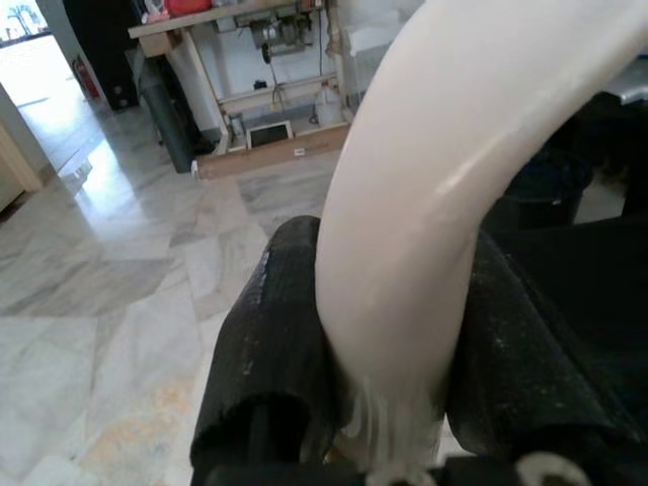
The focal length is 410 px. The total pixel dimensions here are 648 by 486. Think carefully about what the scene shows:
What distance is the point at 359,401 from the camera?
6.2 centimetres

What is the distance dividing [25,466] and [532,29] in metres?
1.211

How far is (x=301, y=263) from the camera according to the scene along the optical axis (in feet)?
0.221

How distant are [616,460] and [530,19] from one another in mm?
70

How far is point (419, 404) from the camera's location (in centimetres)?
6.3

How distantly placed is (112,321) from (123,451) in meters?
0.459

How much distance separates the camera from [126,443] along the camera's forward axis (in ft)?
2.953

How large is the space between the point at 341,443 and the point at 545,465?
33 millimetres

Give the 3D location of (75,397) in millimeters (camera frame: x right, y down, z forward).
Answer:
(-625, 403, 1030)

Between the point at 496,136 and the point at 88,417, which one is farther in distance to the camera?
the point at 88,417

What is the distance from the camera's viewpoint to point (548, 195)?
0.917 meters

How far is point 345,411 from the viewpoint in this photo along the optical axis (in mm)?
64

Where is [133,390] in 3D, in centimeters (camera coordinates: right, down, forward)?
(-47.1, 37.9, 101.2)

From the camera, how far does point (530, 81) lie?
0.210 feet

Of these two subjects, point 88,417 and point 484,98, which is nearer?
point 484,98

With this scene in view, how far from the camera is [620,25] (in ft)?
0.201

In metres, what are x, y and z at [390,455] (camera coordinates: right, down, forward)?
(0.011, 0.036, 0.067)

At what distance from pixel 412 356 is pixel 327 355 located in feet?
0.041

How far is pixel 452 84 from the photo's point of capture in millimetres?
68

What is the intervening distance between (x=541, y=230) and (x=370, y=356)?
3.003 feet
